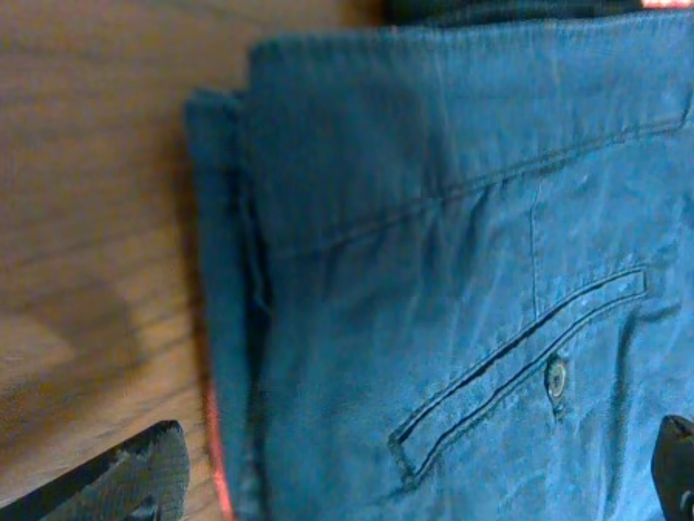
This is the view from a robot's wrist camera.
Estimate the camera's range to the blue fabric @ (459, 192). [centimeters] Format: JSON
Answer: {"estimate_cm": 13.5}
The blue fabric @ (459, 192), left or right of the fingertips, and how much in centimeters? Format: JSON Positive means right.
Answer: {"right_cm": 1.2}
